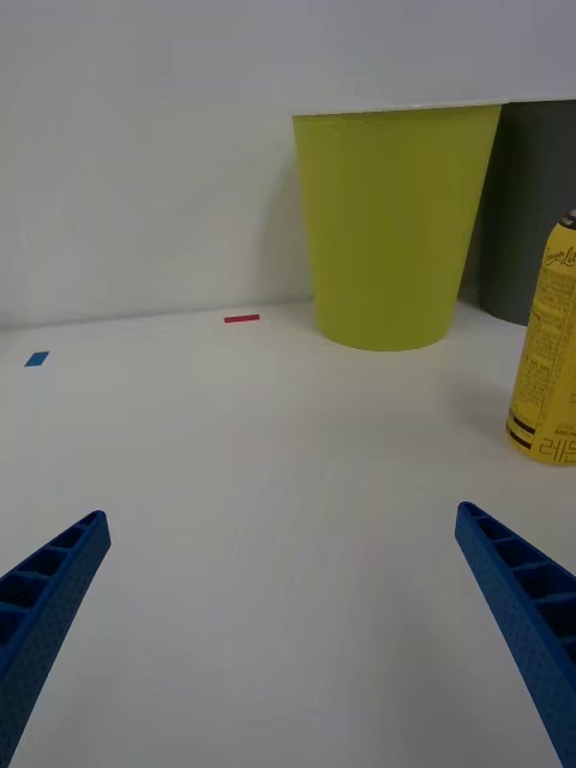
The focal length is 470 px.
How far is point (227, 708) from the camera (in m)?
0.211
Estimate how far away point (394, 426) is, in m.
0.390
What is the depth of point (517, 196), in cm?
48.9
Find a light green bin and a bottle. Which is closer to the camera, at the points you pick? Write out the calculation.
Light green bin: pixel (390, 222), depth ≈ 43.1 cm
Bottle: pixel (543, 412), depth ≈ 32.4 cm
Compare the depths: 32.4 < 43.1
Answer: bottle
